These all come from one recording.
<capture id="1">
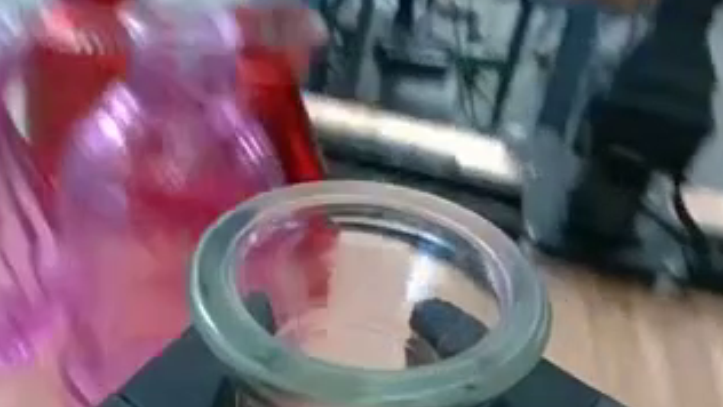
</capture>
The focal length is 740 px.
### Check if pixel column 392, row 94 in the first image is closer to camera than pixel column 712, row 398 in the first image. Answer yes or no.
No

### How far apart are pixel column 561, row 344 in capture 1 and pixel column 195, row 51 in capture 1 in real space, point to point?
Approximately 16.6 inches

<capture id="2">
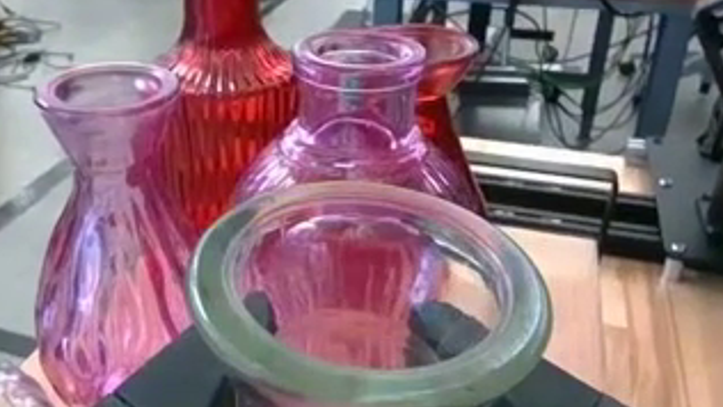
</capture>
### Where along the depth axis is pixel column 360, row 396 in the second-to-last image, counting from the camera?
Approximately 2.7 inches

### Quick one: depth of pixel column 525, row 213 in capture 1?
Approximately 24.7 inches

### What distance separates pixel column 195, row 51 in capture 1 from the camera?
Approximately 7.1 inches

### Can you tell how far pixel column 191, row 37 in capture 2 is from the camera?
Approximately 10.0 inches

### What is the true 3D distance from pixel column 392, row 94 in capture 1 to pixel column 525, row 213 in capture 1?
Approximately 78.1 inches

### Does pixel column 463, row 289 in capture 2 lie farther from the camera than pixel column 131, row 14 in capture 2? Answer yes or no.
No

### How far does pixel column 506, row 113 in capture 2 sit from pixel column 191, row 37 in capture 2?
Approximately 97.9 inches

